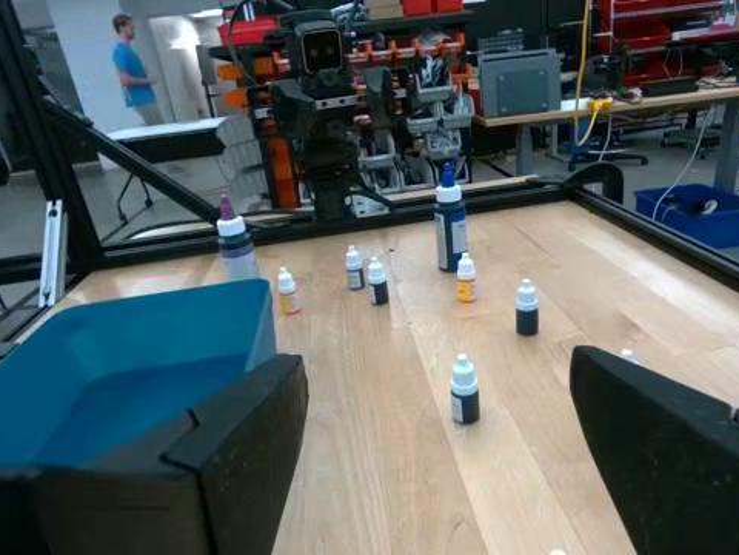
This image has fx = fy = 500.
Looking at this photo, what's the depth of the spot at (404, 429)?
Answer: I'd say 0.336 metres.
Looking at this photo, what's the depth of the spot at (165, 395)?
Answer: I'd say 0.414 metres.
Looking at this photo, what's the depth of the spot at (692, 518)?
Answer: I'd say 0.068 metres.
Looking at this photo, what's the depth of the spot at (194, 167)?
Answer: I'd say 4.528 metres.
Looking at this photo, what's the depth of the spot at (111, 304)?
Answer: I'd say 0.466 metres.
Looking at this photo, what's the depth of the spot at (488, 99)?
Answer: I'd say 2.201 metres.
